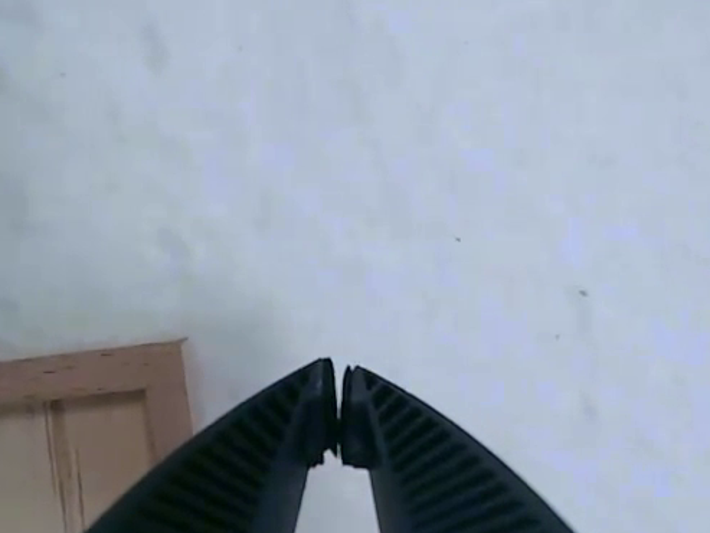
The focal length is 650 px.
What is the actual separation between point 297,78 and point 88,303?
75mm

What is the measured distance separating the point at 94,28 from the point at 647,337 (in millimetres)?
155

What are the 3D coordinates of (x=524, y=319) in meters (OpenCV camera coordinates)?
(0.042, 0.013, 0.159)

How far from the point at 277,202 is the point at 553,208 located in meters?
0.068

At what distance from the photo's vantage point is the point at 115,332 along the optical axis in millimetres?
159

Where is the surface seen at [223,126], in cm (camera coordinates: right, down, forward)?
(-3.2, -3.4, 16.0)

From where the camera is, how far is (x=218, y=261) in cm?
16.0

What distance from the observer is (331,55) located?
0.159 metres

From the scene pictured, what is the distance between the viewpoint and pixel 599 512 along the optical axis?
0.521 feet

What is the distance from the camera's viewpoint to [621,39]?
0.159 m

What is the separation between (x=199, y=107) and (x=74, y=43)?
3.3 cm

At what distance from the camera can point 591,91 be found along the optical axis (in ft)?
0.520

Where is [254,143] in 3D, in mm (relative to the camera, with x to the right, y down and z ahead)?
(-24, -30, 160)

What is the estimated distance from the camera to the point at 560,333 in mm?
159

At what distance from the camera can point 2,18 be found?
0.161 meters

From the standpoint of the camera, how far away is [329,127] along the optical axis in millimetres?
160

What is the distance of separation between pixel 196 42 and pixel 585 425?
13.4cm

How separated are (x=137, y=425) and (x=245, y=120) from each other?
7.9cm
